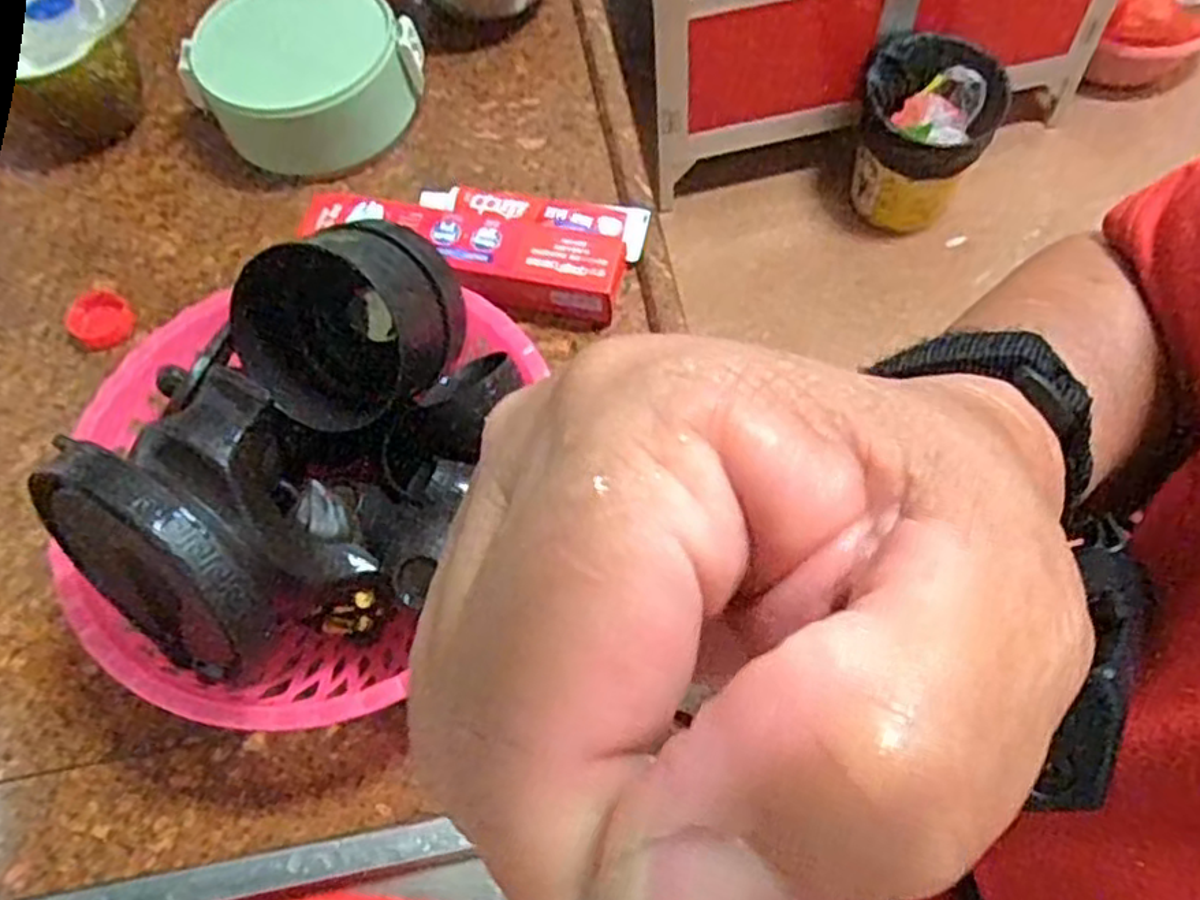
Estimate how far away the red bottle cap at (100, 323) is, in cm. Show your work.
Edge pixels: (63, 319), (136, 319)
Physical size ≈ 5.0 cm
Size in the image = 136 - 63 = 73 px
Focal length ≈ 840 px
Distance = focal length * physical size / size in the image = 840 * 5.0 / 73 = 57.5 cm
